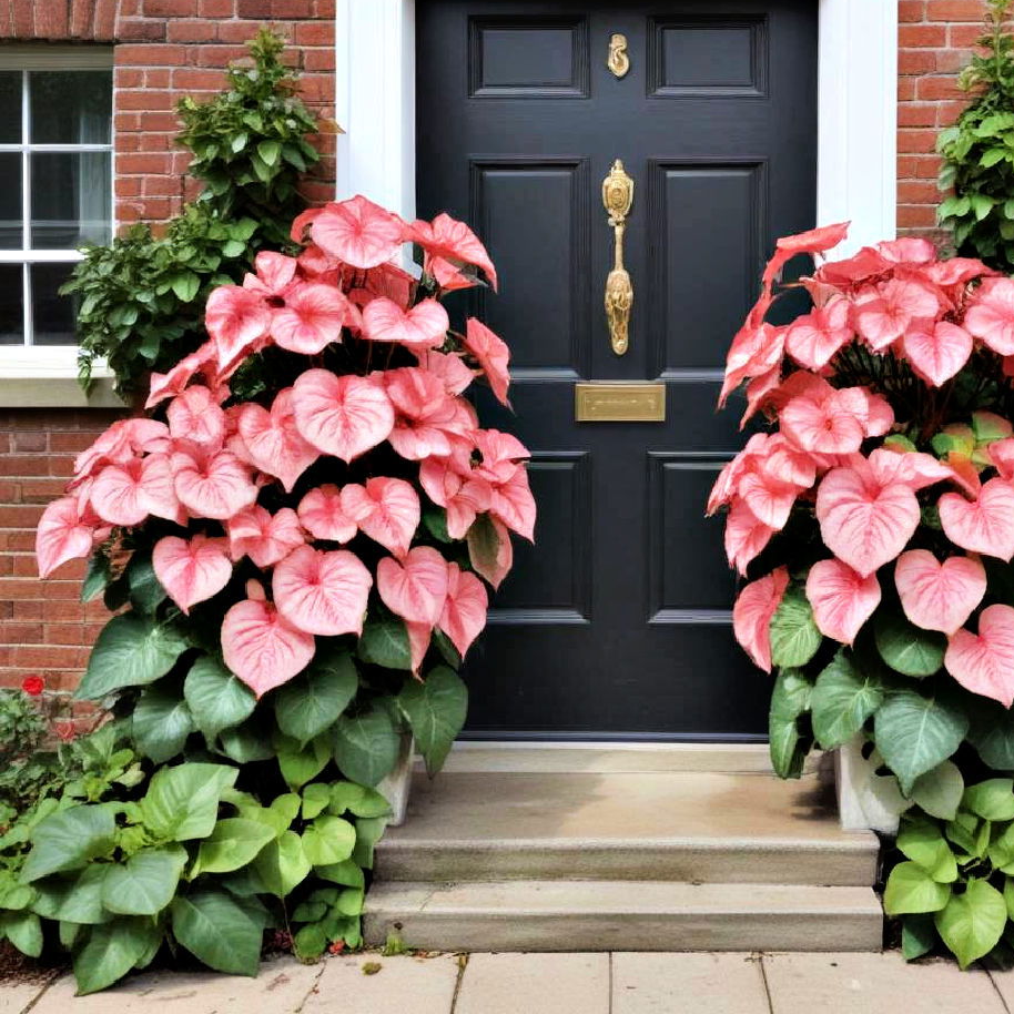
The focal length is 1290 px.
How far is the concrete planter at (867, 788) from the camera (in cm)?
337.1
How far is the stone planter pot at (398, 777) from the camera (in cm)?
344.5
